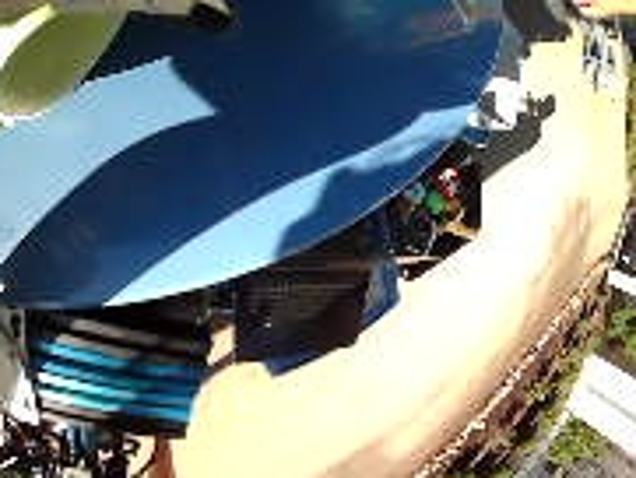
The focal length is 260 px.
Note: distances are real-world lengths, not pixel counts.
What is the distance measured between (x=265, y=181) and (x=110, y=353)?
261 millimetres

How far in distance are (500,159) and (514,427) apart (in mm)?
5114

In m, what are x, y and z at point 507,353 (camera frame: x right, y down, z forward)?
(2.572, 1.460, 2.864)

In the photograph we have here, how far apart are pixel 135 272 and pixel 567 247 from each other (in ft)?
15.709

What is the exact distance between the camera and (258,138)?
0.745 ft

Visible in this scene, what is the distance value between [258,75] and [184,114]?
2.76 inches

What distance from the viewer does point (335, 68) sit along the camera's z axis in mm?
238

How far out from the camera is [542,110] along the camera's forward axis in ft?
5.883

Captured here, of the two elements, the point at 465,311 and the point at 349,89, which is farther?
the point at 465,311

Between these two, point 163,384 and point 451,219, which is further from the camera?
point 451,219

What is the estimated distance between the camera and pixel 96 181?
17.5cm

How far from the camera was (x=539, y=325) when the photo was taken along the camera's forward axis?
3.296m

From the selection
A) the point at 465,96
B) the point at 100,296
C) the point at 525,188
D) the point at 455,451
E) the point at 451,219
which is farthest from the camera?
the point at 455,451

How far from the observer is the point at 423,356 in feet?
6.048

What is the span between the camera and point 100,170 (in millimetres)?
174

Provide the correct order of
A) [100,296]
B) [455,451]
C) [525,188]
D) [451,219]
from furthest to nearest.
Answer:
[455,451], [525,188], [451,219], [100,296]

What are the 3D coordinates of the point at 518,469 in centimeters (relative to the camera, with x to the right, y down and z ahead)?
(429.3, 469.0, 331.4)

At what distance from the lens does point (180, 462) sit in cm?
111.7

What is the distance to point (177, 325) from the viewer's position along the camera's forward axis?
0.283 m

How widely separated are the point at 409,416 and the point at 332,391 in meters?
1.177

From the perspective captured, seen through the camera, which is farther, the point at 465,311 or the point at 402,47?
the point at 465,311

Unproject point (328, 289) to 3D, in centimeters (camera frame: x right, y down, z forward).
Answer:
(2.5, 12.5, 64.3)

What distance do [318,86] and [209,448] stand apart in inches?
69.30
